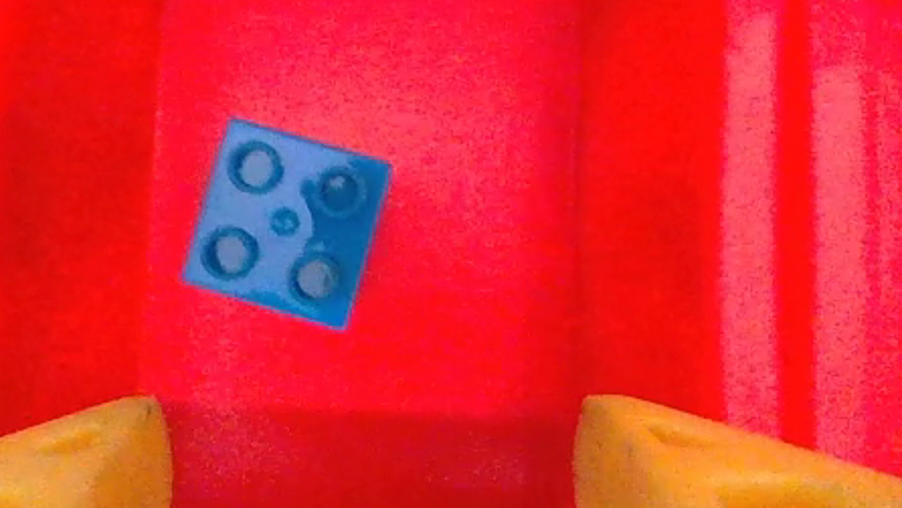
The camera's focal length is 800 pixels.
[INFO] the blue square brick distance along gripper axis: 5.8 cm.
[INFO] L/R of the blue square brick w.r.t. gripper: Left.
